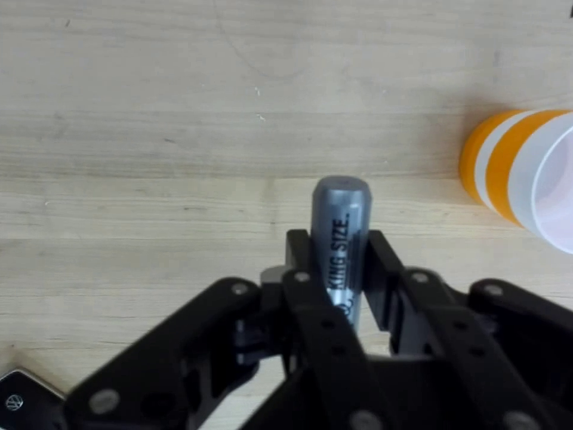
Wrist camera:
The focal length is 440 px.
Input: Estimate the distance from the camera to the marker @ 341,209. Give it in millimeters.
Output: roughly 154 mm
Input: Pixel 349,261 vs pixel 417,326: is the first one nearer the camera?
Output: nope
Input: How far from the camera would you say pixel 33,316 is? Give it in millimeters.
Output: roughly 301 mm
Input: If you measured from the camera, would pixel 212,241 or pixel 345,374 be closer?
Output: pixel 345,374
Input: If I drew a straight line from pixel 417,326 to the marker @ 341,209, how long would it be? Give it in millimeters.
Output: roughly 52 mm
Input: Let me know the depth of pixel 126,329. Give it in millimeters.
Output: roughly 311 mm
Input: Camera-to-pixel 480,106 range? Give it in millimeters.
Output: roughly 293 mm
Input: Using depth, how far is pixel 126,329 from pixel 212,241? Give it in millimeters.
Output: roughly 92 mm
